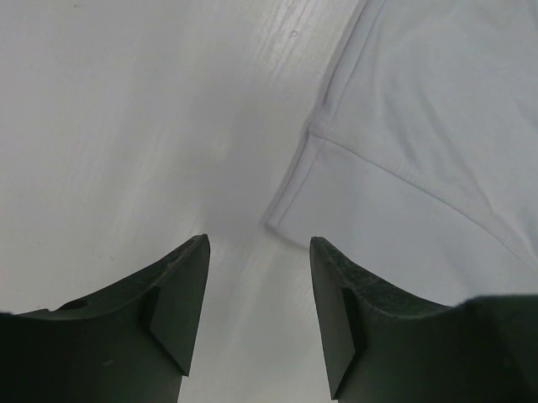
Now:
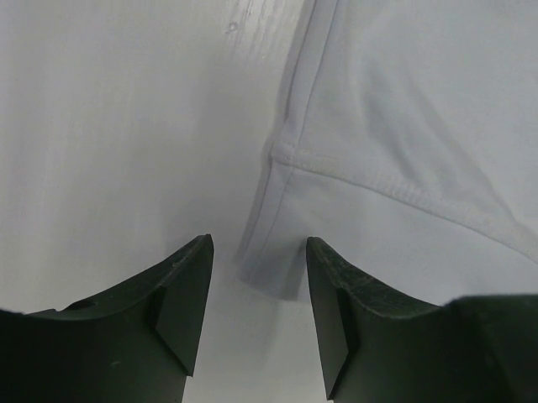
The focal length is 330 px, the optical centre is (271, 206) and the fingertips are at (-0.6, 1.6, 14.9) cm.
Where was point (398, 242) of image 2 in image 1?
[397, 212]
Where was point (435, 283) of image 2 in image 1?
[421, 253]
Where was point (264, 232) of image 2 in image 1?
[295, 189]
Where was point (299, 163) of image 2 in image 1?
[330, 137]
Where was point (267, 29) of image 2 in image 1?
[318, 39]
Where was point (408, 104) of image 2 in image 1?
[415, 105]
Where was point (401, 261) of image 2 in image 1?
[397, 229]
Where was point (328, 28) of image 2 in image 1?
[363, 43]
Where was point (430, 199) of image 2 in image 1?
[426, 180]
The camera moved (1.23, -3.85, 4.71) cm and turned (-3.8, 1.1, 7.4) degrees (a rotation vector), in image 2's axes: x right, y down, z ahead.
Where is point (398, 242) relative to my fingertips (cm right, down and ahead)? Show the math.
In image 1: (397, 212)
Lens distortion: small
Corrected for the turn = (397, 212) rotated by (3.8, -1.1, -7.4) degrees = (388, 174)
Disparity in y = 174 − 242 = -68 px
Pixels from centre = 174 − 206 = -32 px
Depth = (focal length × move down − pixels from centre × move ahead) / disparity = (330 × (-3.85) − (-32) × 4.71) / (-68) = (-1270.5 − (-150.72)) / (-68) = -1119.78 / (-68) = 16.5 cm
Right of the camera = (x − centre x) × depth / focal length = (398 − 271) × 16.5 / 330 = 6.3 cm
Down from the camera = (y − centre y) × depth / focal length = (242 − 206) × 16.5 / 330 = 1.8 cm
Offset = (right, down, depth) − fingertips = (6.3, 1.8, 16.5) − (-0.6, 1.6, 14.9) = (6.9, 0.2, 1.6) cm
Between the fingers? no
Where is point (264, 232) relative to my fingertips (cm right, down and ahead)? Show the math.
In image 1: (295, 189)
Lens distortion: small
Corrected for the turn = (295, 189) rotated by (3.8, -1.1, -7.4) degrees = (285, 164)
Disparity in y = 164 − 232 = -68 px
Pixels from centre = 164 − 206 = -42 px
Depth = (focal length × move down − pixels from centre × move ahead) / disparity = (330 × (-3.85) − (-42) × 4.71) / (-68) = (-1270.5 − (-197.82)) / (-68) = -1072.68 / (-68) = 15.8 cm
Right of the camera = (x − centre x) × depth / focal length = (264 − 271) × 15.8 / 330 = -0.3 cm
Down from the camera = (y − centre y) × depth / focal length = (232 − 206) × 15.8 / 330 = 1.2 cm
Offset = (right, down, depth) − fingertips = (-0.3, 1.2, 15.8) − (-0.6, 1.6, 14.9) = (0.3, -0.4, 0.9) cm
Between the fingers? maybe
